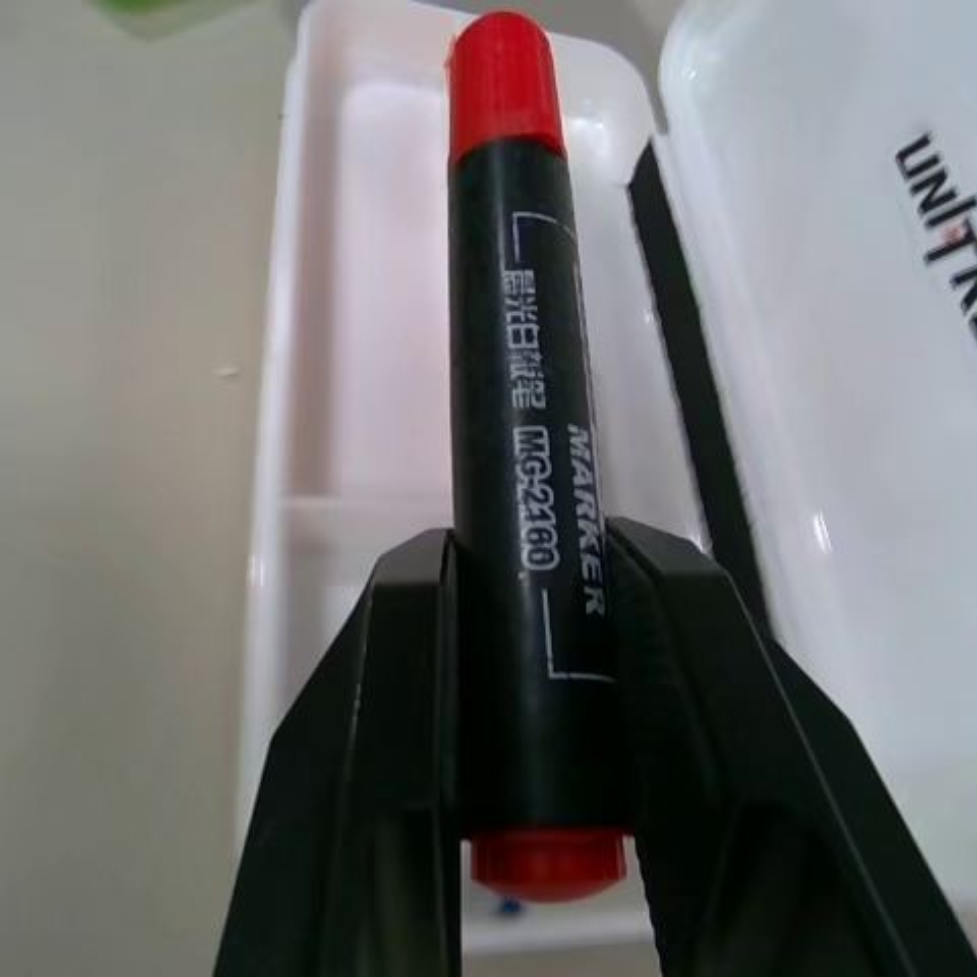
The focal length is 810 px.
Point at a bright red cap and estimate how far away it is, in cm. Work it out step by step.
Pixel: (501, 62)
Endpoints: (450, 91), (553, 82)
Apparent size = √((553 − 450)² + (91 − 82)²) = 103 px
Actual size ≈ 1.6 cm
Distance = focal length × actual size / apparent size = 810 × 1.6 / 103 = 12.6 cm
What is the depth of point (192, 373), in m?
0.16
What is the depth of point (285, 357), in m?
0.16
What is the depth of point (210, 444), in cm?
15.7
